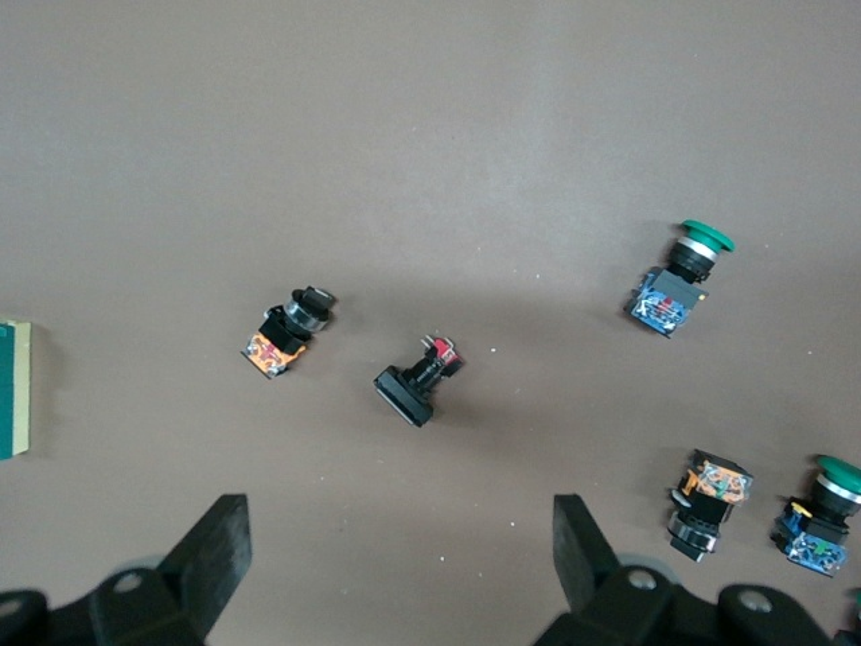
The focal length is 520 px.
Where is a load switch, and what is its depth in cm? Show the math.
Location: (12, 390)
Opposite edges: (16, 320), (16, 455)
Apparent size = 455 - 320 = 135 px
Real size: about 12.2 cm
Depth = focal length * real size / apparent size = 520 * 12.2 / 135 = 47.0 cm
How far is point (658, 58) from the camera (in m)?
0.364
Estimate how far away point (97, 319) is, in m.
0.449
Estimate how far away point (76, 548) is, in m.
0.484
